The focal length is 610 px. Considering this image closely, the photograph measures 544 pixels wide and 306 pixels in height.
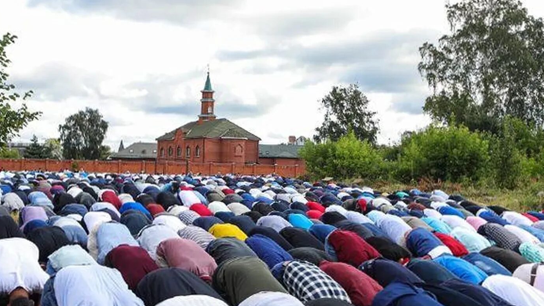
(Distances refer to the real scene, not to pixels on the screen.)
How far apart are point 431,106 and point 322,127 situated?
1829cm

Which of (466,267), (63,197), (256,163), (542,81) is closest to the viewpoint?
(466,267)

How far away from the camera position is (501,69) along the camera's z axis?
34191 mm

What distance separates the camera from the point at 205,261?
670 centimetres

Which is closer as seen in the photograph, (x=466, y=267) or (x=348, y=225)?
(x=466, y=267)

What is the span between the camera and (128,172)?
43.8 meters

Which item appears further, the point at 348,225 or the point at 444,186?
the point at 444,186

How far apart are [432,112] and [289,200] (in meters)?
21.8

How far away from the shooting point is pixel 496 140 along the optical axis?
2851 cm

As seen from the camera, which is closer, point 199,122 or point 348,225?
point 348,225

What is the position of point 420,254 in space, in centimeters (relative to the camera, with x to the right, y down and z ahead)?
(216, 149, 905)

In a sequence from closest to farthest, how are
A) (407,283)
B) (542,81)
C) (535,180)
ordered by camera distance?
(407,283) → (535,180) → (542,81)

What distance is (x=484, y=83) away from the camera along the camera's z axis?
113ft

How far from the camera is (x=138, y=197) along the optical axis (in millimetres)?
14596

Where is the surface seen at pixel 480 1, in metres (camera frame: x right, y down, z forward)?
(11.66, -8.50, 35.31)

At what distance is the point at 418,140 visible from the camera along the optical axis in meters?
30.4

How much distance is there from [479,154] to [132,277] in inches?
913

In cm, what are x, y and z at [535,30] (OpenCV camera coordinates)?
(1431, -669, 3440)

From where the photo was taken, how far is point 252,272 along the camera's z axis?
18.3ft

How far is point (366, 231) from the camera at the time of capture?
31.8ft

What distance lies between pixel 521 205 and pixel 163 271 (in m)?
17.9

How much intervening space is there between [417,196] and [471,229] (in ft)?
25.6

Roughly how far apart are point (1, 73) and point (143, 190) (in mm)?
7460
